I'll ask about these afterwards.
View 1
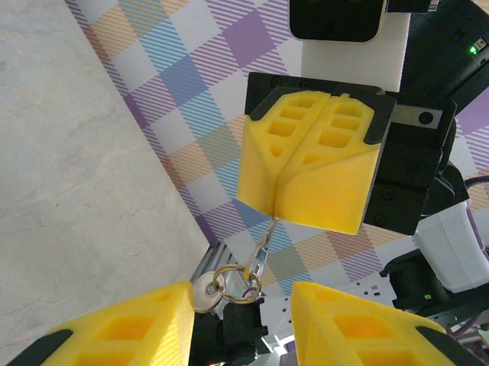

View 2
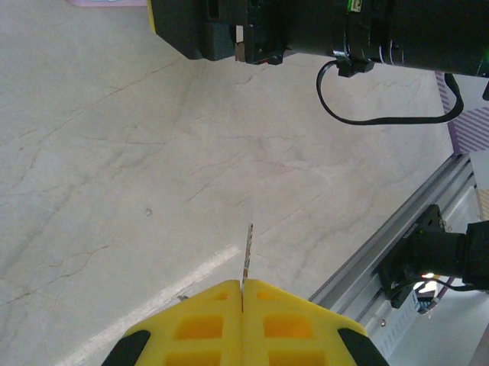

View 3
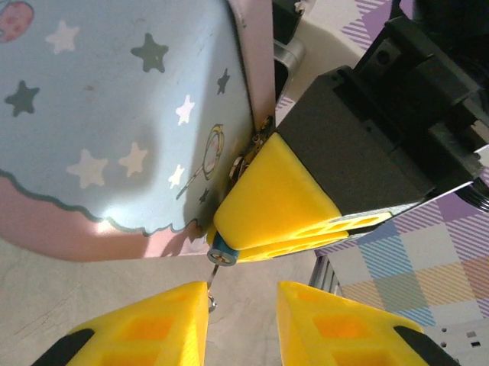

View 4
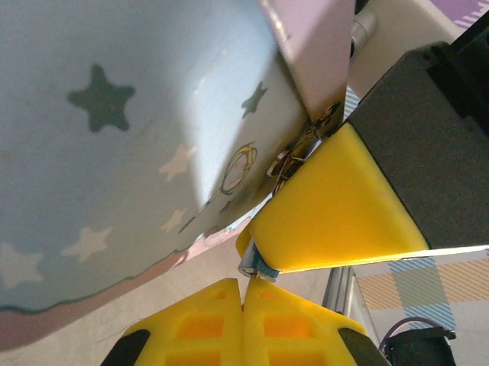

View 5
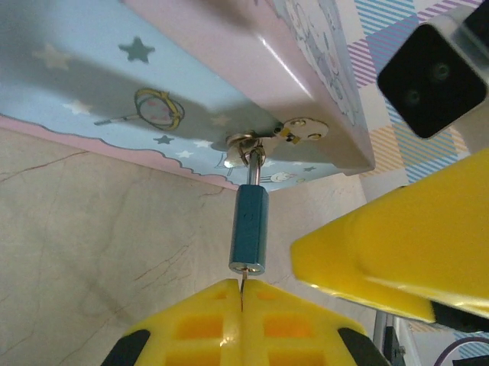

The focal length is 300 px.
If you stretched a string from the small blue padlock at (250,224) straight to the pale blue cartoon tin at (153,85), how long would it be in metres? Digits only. 0.048
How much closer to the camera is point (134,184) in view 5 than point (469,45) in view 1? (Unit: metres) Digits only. 0.060
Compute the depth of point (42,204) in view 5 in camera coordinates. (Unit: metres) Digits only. 0.086
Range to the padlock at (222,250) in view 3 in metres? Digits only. 0.106
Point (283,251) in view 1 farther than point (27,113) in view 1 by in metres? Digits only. 0.365
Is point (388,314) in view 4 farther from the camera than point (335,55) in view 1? yes
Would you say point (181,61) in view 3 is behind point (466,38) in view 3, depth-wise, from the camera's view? no
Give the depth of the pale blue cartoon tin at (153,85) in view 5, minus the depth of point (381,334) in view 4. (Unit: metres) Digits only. -0.626
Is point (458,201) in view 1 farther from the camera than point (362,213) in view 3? yes
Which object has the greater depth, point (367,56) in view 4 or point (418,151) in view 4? point (367,56) in view 4
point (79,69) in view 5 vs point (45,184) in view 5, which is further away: point (45,184) in view 5
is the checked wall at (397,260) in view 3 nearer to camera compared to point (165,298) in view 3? no
